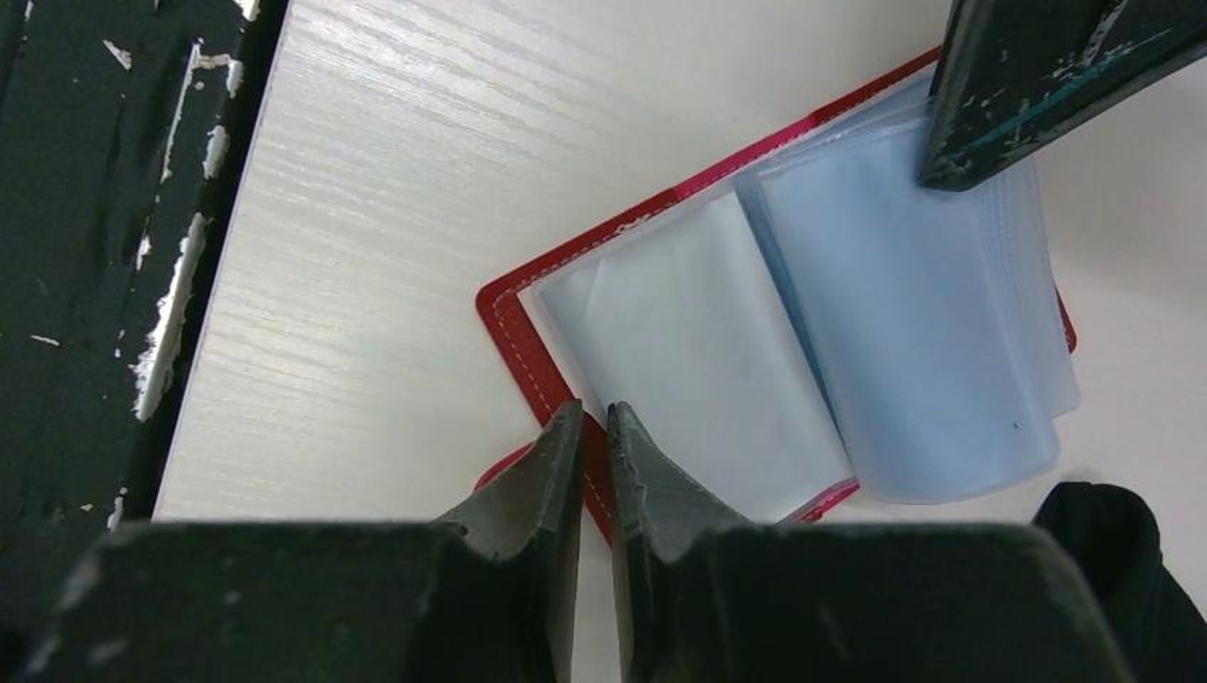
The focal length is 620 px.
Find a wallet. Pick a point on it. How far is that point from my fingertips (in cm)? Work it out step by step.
Where the fingertips would meet: pixel (593, 413), depth ≈ 15.0 cm
Wallet: pixel (810, 306), depth ≈ 16.0 cm
Ahead = object depth - fingertip depth = 16.0 - 15.0 = 1.0 cm
Right of the fingertips ≈ 5.6 cm
Down from the fingertips ≈ -2.6 cm
Total distance = √(ahead² + right² + down²) = √(1.0² + 5.6² + (-2.6)²) = 6.3 cm
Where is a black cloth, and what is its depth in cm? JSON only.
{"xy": [1095, 515], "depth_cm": 19.6}
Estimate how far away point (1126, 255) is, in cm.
20.3
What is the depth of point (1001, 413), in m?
0.154
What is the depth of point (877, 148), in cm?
15.0
